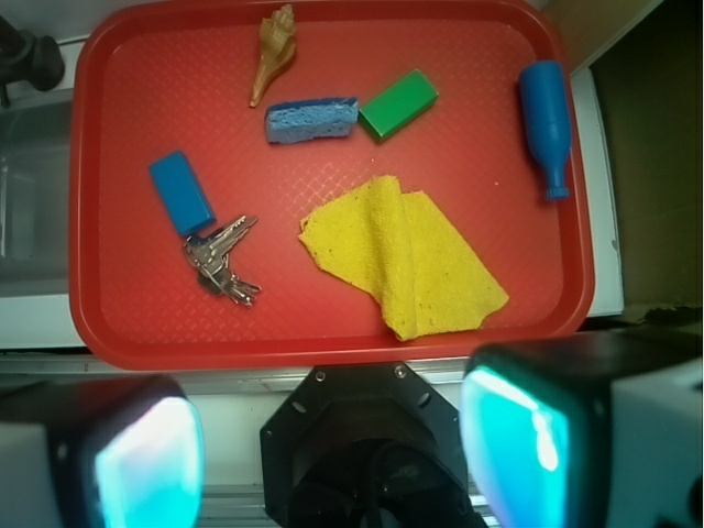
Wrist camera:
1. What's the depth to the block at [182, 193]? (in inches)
11in
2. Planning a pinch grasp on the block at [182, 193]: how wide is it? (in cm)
3cm
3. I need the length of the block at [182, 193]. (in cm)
6cm
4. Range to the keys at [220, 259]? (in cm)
28cm
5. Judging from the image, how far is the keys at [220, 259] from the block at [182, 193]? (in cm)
6cm
